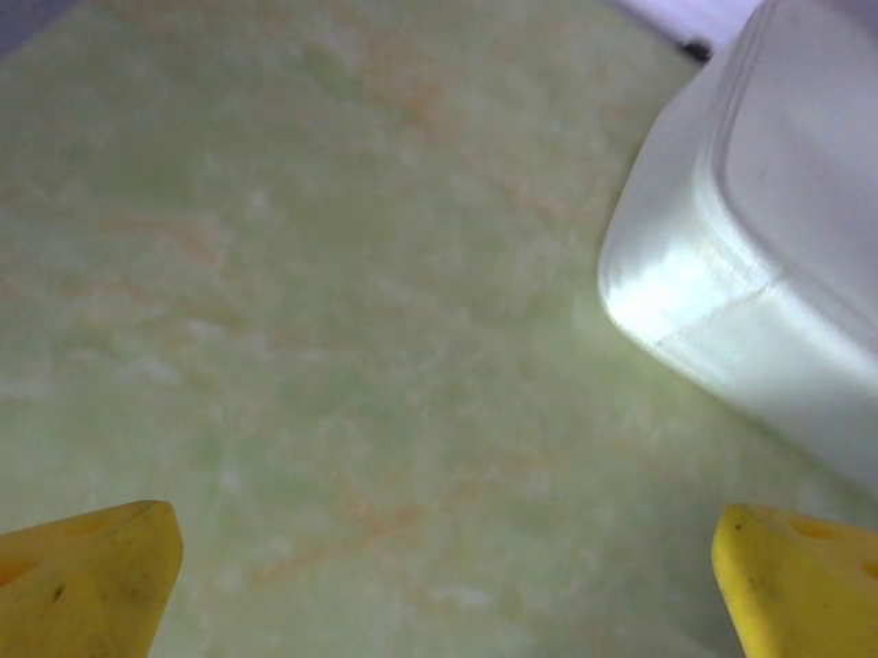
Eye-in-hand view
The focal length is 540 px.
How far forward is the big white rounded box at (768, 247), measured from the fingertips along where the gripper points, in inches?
Roughly 6.1 in ahead of the tips.
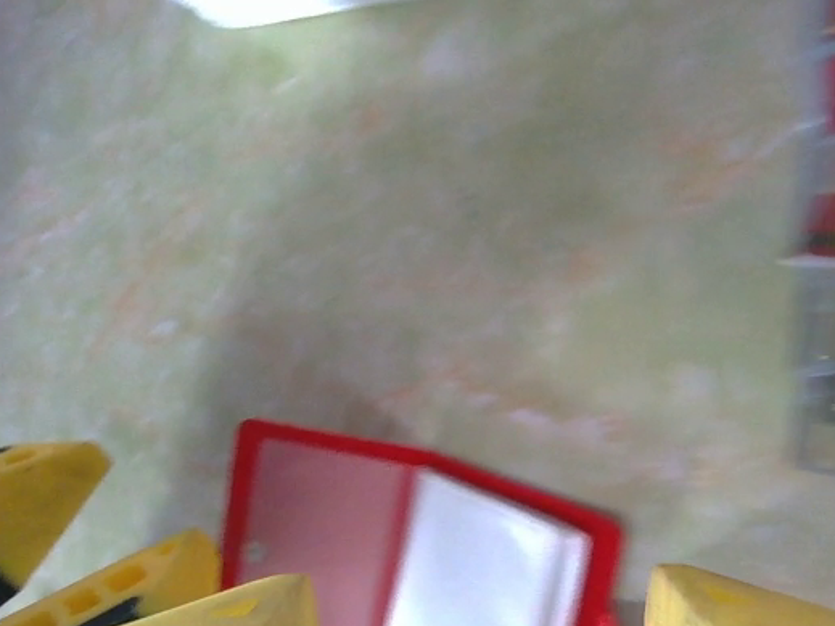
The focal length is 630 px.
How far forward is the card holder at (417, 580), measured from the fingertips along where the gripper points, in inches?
Roughly 4.5 in ahead of the tips.
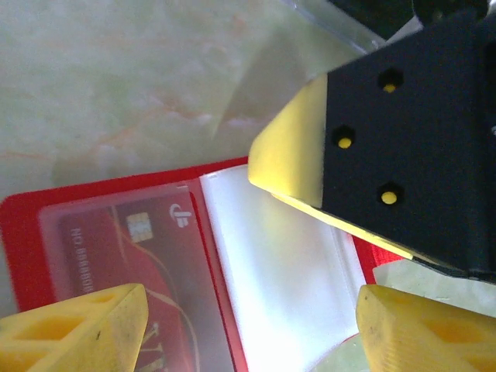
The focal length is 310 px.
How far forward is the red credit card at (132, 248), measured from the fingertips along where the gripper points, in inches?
Roughly 1.0 in ahead of the tips.
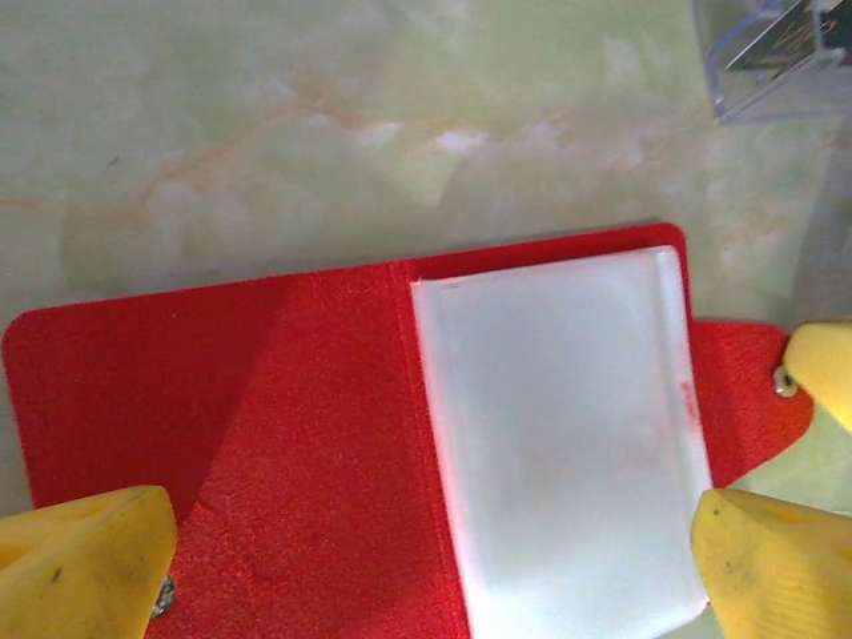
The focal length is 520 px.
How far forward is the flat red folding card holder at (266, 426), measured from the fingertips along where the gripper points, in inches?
Roughly 0.5 in ahead of the tips.
